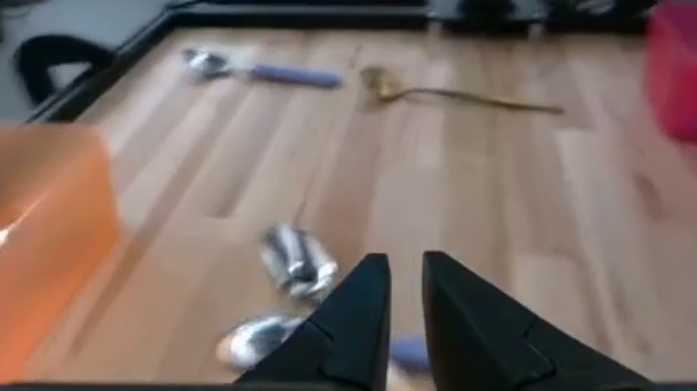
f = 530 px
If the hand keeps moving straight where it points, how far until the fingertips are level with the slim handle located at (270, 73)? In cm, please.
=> 42.2
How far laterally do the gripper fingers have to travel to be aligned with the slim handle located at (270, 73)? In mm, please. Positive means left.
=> 101
